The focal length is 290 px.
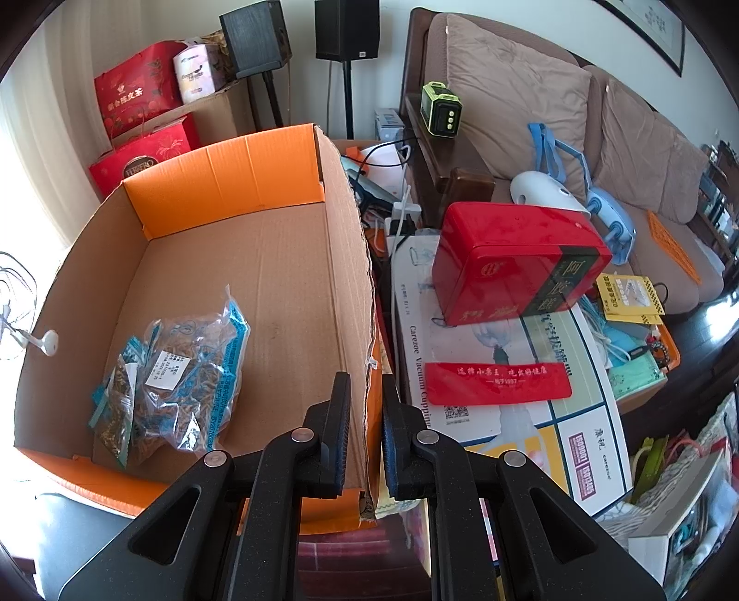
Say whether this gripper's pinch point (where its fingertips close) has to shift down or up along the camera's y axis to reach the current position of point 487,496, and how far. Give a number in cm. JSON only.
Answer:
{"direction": "down", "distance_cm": 1.7}

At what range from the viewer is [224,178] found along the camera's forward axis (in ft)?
0.830

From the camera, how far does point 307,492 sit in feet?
0.215

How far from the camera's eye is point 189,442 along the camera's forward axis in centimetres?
12.4

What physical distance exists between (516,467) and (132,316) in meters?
0.316

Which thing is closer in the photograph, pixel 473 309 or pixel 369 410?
pixel 369 410

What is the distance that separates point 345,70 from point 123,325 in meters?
0.909

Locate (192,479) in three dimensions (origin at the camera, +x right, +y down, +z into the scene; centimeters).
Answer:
(-4.4, 4.5, 5.5)

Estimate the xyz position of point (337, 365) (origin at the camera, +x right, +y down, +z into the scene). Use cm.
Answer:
(-1.7, 4.0, 19.2)

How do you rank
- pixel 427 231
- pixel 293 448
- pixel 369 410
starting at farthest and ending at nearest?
pixel 427 231 → pixel 369 410 → pixel 293 448

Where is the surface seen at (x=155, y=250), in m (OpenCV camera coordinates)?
(-0.248, -0.069, 0.271)

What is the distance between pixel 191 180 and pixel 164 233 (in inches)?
3.32

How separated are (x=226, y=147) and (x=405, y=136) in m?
0.651

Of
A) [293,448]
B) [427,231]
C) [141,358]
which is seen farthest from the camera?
[427,231]

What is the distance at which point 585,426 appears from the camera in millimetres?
229

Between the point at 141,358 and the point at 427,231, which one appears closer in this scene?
the point at 141,358

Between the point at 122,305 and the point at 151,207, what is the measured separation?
0.118m

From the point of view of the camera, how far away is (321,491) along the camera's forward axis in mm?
66

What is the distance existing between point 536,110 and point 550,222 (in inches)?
25.88

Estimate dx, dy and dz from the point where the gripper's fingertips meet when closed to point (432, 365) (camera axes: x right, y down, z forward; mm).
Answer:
(69, 22, 150)

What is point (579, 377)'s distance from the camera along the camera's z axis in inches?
10.47

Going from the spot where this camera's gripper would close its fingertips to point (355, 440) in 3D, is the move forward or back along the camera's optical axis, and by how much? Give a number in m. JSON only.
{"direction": "forward", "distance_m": 0.030}

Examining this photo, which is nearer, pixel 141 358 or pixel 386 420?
pixel 386 420

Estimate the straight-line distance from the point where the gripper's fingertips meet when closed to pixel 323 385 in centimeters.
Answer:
6.3

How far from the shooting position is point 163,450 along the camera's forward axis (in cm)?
15.0

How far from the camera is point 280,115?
72.0cm

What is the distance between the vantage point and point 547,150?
0.570m
